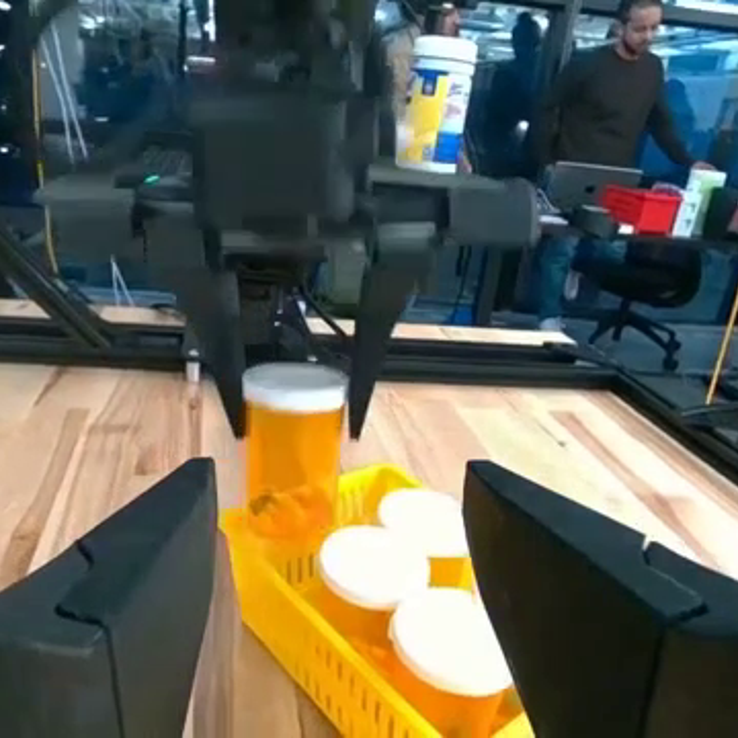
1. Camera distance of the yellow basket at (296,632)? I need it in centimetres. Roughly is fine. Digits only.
27
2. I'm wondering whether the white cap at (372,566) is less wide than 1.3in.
nope
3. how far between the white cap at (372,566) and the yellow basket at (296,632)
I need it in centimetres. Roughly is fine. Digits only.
4
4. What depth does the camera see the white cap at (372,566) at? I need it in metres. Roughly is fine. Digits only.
0.27
